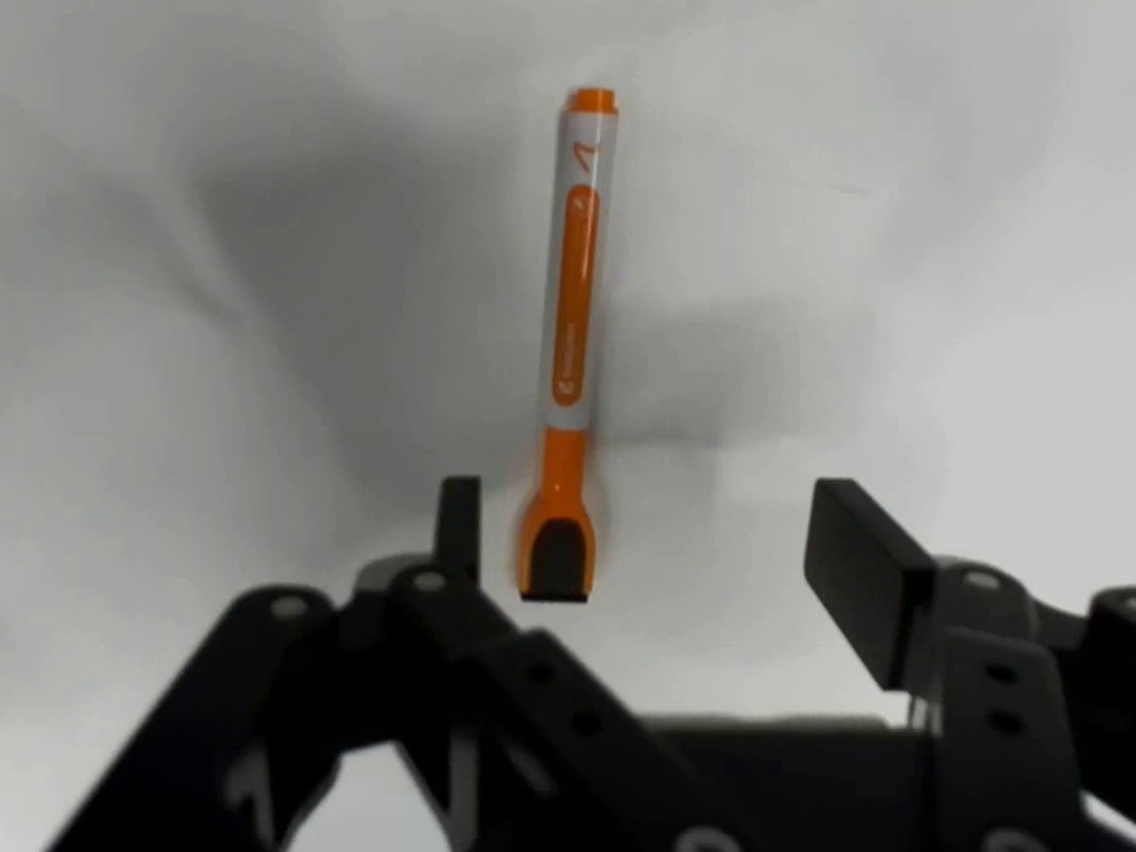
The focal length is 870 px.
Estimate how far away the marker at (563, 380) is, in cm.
20.0
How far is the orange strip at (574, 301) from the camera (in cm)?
19.4
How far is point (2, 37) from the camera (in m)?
0.178
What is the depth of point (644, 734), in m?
0.085
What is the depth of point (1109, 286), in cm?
20.9
